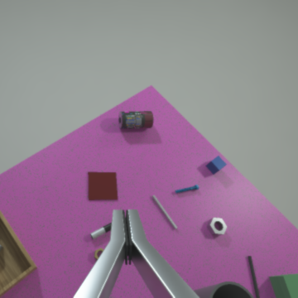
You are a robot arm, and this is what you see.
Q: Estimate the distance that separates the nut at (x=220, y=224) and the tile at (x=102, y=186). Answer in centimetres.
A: About 21.0cm apart.
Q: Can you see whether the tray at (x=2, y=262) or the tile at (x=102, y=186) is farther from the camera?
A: Farther: the tile
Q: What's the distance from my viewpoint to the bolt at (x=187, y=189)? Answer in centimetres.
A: Its depth is about 48.1cm.
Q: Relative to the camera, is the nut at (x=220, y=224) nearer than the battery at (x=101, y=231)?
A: No
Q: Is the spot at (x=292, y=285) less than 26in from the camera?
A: Yes
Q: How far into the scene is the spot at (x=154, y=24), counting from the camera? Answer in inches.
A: About 81.1in from the camera.
